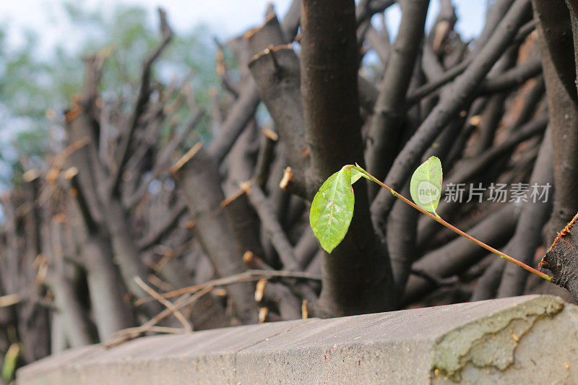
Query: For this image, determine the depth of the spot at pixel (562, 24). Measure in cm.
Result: 50.6 centimeters
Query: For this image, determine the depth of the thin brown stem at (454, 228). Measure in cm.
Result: 45.1 centimeters
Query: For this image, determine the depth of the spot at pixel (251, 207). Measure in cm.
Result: 83.9 centimeters
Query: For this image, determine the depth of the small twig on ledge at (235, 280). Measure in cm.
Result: 72.4 centimeters
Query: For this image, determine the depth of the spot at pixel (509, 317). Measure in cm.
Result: 38.7 centimeters
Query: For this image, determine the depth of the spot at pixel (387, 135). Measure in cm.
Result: 67.0 centimeters
